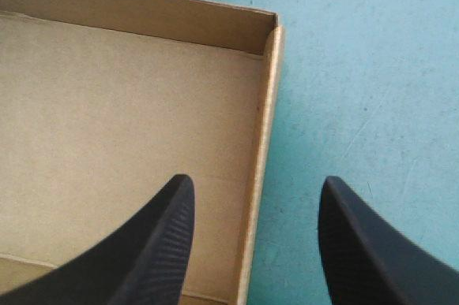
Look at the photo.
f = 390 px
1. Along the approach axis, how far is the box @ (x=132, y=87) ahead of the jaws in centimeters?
About 15.9 cm.
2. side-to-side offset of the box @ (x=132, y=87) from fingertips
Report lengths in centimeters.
8.7 cm left.
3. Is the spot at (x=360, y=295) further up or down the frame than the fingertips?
Down.
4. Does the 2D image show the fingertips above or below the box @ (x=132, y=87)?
Below.
